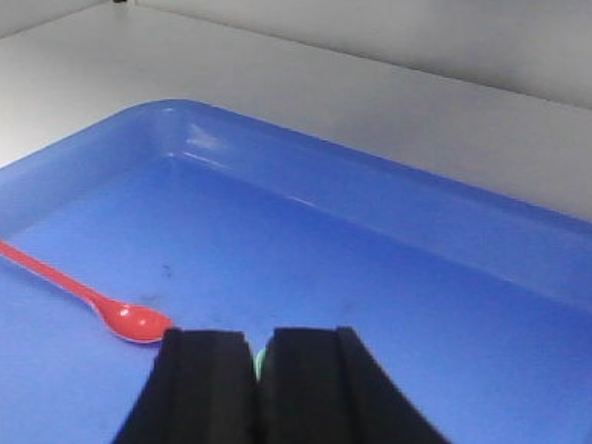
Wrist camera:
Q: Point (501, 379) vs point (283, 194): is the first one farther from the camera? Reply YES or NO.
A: NO
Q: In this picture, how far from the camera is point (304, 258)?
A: 0.368 metres
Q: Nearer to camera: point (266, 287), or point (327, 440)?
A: Point (327, 440)
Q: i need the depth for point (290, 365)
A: 0.105 metres
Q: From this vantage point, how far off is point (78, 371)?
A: 0.309 metres
